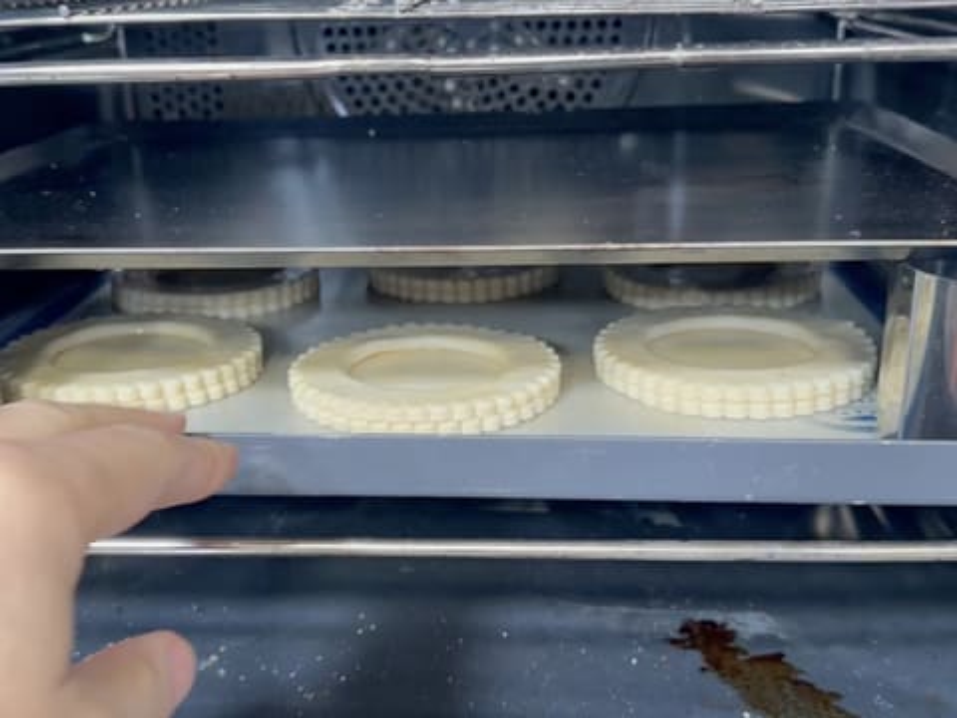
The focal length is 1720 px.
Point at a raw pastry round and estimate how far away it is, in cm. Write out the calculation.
Pixel: (736, 363)
Edge pixels: (595, 359), (874, 367)
Size in pixels = sqrt((874 - 595)^2 + (367 - 359)^2) = 279 px
True size ≈ 10.5 cm
Depth = focal length * true size / size in pixels = 1720 * 10.5 / 279 = 64.7 cm
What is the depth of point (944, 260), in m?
0.567
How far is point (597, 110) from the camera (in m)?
0.811
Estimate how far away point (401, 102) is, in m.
0.833
